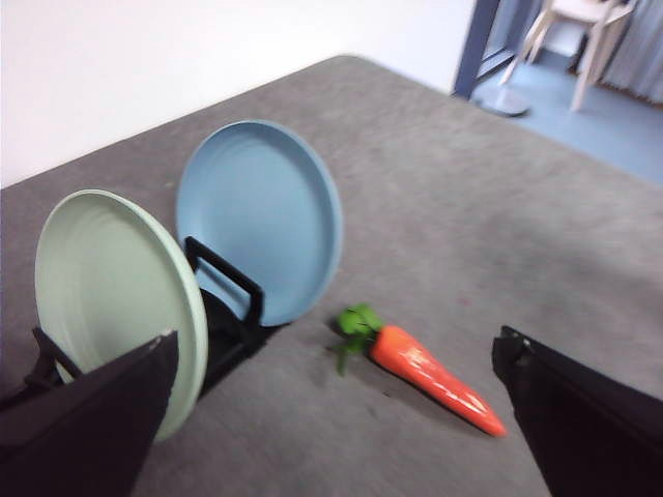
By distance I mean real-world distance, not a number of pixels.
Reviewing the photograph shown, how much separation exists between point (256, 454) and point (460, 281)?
0.314 metres

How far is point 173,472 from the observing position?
0.313 feet

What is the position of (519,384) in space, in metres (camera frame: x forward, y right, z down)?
(0.097, 0.037, 0.028)

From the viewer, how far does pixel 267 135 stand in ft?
1.495

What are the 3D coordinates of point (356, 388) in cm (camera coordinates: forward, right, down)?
(46.5, 1.8, 13.8)

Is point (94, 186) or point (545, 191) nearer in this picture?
point (94, 186)

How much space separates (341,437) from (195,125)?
1.829ft

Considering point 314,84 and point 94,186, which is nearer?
point 94,186

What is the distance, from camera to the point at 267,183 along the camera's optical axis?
0.469 m

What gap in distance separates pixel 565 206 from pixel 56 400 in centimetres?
75.3

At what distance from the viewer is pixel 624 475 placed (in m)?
0.066

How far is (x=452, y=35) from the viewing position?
57.52 inches

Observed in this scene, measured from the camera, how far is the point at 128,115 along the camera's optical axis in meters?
0.708

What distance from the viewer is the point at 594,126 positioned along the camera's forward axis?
2.708 metres

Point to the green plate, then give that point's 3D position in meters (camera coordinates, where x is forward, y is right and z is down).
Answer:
(110,285), at (0.401, -0.194, 0.031)

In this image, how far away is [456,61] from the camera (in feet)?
5.180

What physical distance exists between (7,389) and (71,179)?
31.2 centimetres

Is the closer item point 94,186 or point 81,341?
point 81,341
